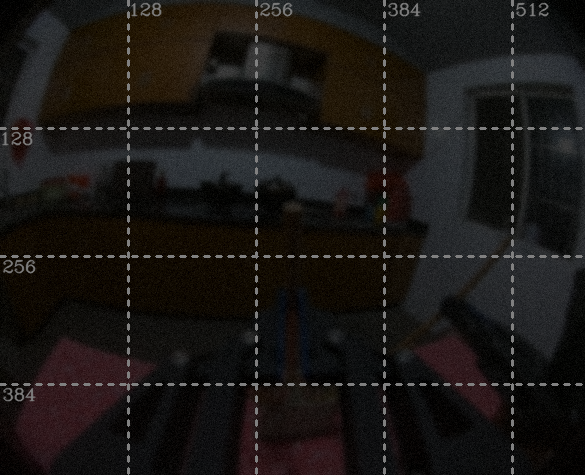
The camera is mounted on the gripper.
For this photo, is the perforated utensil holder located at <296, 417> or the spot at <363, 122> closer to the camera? The perforated utensil holder located at <296, 417> is closer to the camera.
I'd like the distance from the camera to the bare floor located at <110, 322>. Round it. The depth is 4 ft.
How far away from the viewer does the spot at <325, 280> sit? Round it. Estimated at 5 ft.
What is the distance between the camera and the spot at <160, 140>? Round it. Close to 5 ft.
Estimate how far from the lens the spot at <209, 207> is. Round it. Its depth is about 5 ft.
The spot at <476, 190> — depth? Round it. That's 5 ft.
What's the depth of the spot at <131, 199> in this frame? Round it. It's 5 ft away.
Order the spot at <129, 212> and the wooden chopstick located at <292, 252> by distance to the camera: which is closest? It looks like the wooden chopstick located at <292, 252> is nearer.
